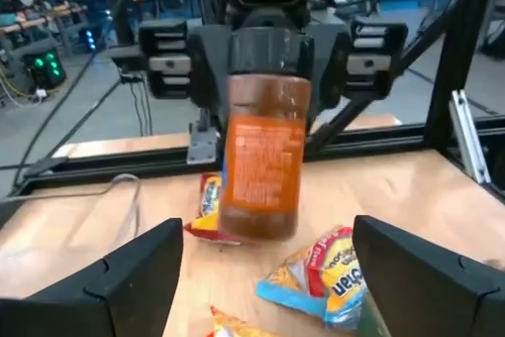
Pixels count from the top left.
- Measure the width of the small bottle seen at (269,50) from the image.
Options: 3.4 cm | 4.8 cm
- 3.4 cm
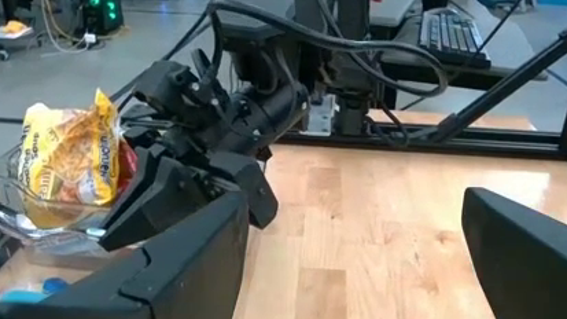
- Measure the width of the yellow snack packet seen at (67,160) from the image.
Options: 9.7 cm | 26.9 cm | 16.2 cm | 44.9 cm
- 9.7 cm
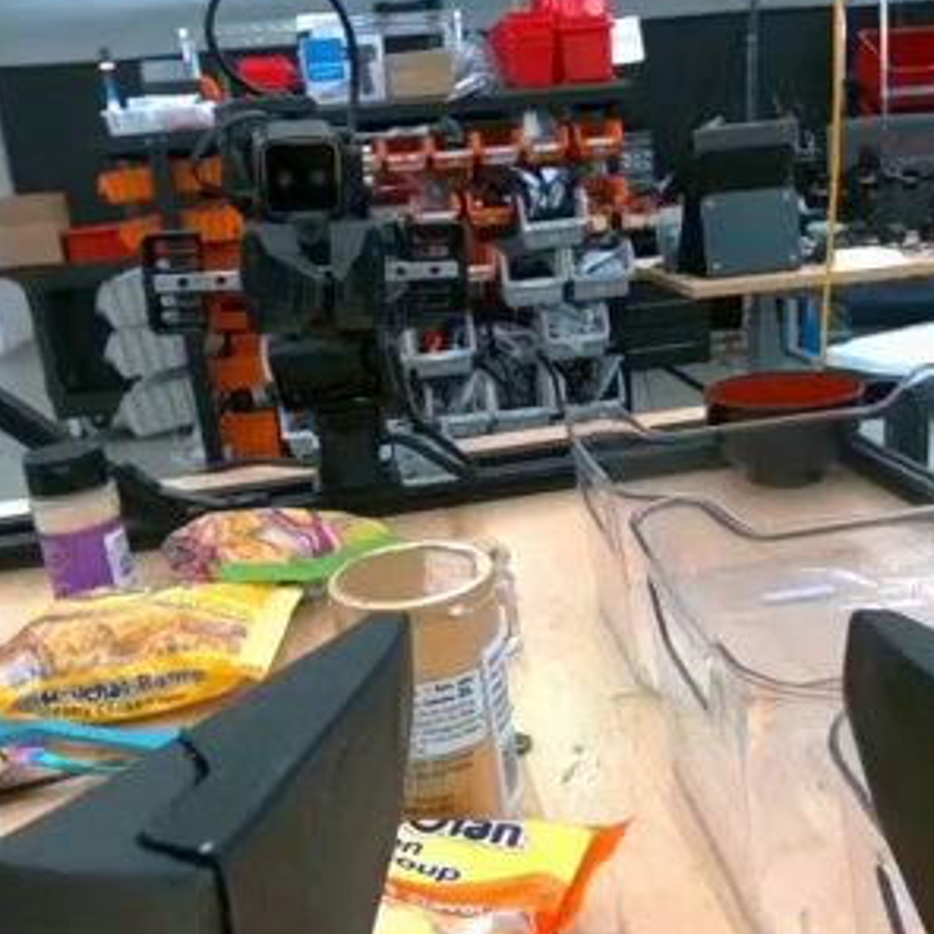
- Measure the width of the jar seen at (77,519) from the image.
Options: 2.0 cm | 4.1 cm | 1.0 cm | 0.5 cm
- 4.1 cm
